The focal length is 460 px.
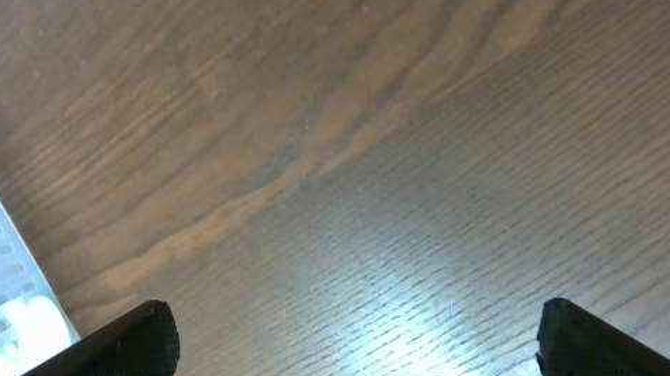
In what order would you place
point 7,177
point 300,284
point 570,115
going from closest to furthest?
point 570,115 → point 300,284 → point 7,177

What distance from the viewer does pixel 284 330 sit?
0.280 meters

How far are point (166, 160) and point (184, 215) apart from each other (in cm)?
3.4

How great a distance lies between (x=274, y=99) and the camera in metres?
0.254

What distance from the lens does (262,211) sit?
0.879 feet

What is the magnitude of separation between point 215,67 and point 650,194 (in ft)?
0.789

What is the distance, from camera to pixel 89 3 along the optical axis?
26.4cm

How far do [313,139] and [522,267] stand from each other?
0.438ft

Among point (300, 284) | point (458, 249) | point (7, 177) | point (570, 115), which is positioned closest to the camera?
point (570, 115)

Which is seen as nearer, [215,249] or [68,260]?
[215,249]

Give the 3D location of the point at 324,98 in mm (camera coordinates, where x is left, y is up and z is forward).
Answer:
(6, 49, 249)

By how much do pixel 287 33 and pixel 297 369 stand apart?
0.649ft

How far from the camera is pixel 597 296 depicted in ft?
0.793

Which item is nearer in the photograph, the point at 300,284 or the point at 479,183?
the point at 479,183

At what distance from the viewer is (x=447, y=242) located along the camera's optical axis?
0.825 ft

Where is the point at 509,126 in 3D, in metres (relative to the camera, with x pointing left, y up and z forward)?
(-0.091, 0.032, 0.234)

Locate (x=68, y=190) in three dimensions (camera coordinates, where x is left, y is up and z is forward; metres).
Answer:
(0.166, -0.001, 0.289)

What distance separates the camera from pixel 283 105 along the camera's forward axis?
0.833 ft

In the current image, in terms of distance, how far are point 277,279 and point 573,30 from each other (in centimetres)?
20.8

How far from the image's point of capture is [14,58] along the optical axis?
27.9cm

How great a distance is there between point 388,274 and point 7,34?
269 millimetres

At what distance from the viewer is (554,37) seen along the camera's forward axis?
0.726 feet

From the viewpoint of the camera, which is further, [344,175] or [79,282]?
[79,282]
